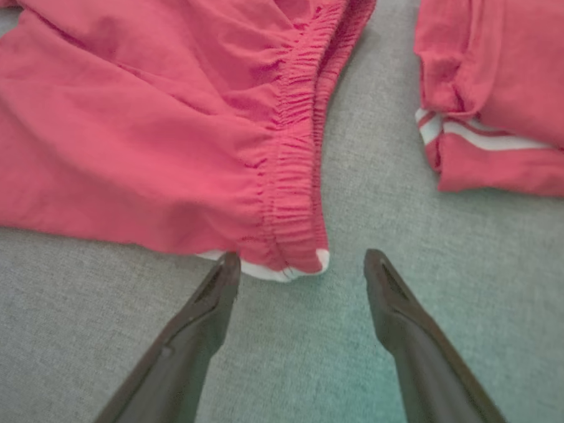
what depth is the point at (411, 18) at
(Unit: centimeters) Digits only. 21.2
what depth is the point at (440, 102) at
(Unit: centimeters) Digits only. 14.0
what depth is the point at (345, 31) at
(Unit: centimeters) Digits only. 18.5
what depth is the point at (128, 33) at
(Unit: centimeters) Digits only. 18.0
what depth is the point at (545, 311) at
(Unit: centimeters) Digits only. 12.5
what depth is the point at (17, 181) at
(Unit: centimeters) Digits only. 16.0
